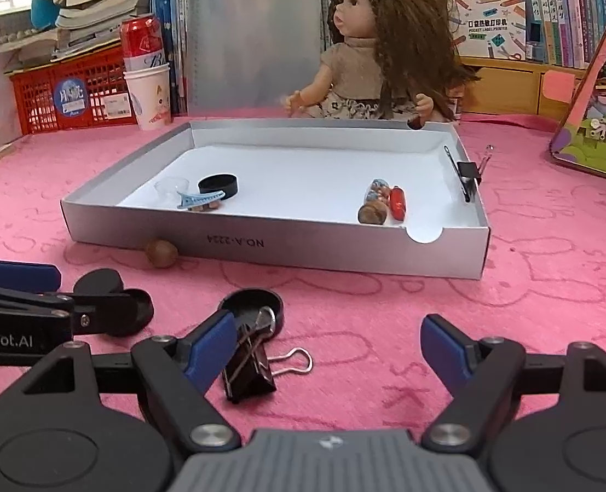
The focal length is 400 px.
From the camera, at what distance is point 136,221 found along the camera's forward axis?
0.263 meters

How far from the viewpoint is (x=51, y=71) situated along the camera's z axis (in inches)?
25.93

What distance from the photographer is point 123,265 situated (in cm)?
26.6

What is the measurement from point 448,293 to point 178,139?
0.352 metres

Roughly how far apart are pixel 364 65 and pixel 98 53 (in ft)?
1.572

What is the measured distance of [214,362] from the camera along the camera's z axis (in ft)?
0.365

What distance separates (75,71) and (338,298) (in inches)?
28.30

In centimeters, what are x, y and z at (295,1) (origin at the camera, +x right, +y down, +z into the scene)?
(-1.7, -36.7, 53.8)

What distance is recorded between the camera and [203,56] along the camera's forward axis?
60.9 cm

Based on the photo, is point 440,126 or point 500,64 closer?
point 440,126

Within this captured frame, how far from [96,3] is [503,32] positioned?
677mm

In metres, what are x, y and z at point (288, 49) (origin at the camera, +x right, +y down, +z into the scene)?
(-0.026, -0.298, 0.572)

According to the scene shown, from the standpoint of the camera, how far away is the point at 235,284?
0.798 ft

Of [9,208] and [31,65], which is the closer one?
[9,208]

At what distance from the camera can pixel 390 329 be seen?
0.203m

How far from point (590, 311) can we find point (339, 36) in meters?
0.453

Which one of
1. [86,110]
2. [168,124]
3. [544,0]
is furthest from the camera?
[86,110]

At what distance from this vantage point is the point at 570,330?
18.2 cm

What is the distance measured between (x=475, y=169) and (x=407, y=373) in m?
0.176

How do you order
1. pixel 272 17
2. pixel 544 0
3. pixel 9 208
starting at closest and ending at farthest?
1. pixel 9 208
2. pixel 544 0
3. pixel 272 17

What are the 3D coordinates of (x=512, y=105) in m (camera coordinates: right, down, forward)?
(0.305, -0.203, 0.516)

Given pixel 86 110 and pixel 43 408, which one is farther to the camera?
pixel 86 110

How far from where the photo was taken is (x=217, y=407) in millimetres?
167
